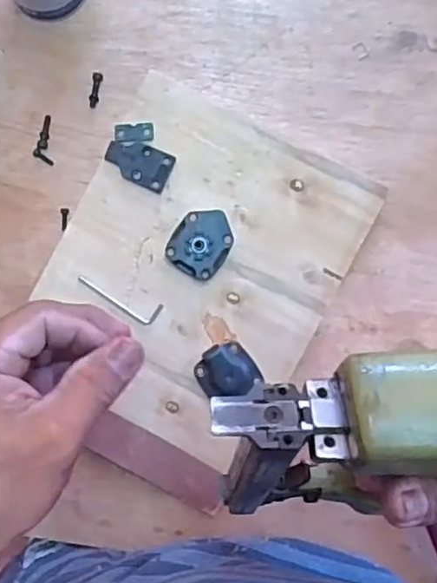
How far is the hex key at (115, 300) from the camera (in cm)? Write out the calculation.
Edges: (77, 280), (162, 311)
Real size ≈ 7.0 cm
Size in the image = √((162 − 77)² + (311 − 280)²) = 90 px
Focal length ≈ 630 px
Depth = focal length × real size ÷ size in the image = 630 × 7.0 ÷ 90 = 49.0 cm
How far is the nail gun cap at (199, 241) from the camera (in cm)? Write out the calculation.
Edges: (221, 210), (183, 272)
Real size ≈ 5.6 cm
Size in the image = √((221 − 183)² + (272 − 210)²) = 73 px
Depth = focal length × real size ÷ size in the image = 630 × 5.6 ÷ 73 = 48.3 cm
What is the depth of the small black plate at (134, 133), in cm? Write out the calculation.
Edges: (114, 132), (154, 132)
Real size ≈ 3.2 cm
Size in the image = 154 − 114 = 40 px
Depth = focal length × real size ÷ size in the image = 630 × 3.2 ÷ 40 = 50.4 cm
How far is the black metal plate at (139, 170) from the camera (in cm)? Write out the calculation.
Edges: (106, 149), (168, 177)
Real size ≈ 5.3 cm
Size in the image = √((168 − 106)² + (177 − 149)²) = 68 px
Depth = focal length × real size ÷ size in the image = 630 × 5.3 ÷ 68 = 49.1 cm
